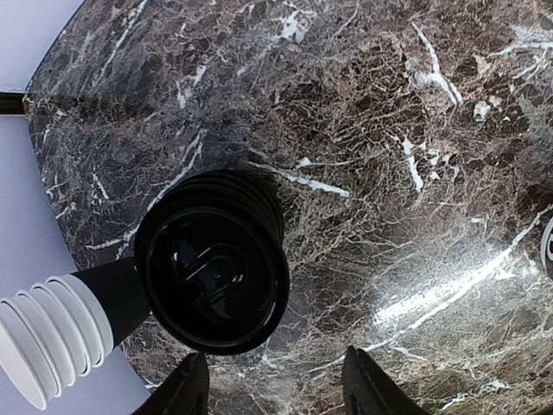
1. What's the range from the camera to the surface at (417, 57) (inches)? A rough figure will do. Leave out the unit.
7
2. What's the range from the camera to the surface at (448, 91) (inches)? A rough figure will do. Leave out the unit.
7
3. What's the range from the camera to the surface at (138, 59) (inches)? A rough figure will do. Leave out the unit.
10
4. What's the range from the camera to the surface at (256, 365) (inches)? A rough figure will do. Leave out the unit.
11
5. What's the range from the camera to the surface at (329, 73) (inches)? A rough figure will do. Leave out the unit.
8
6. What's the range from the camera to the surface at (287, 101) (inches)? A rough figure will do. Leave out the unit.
9
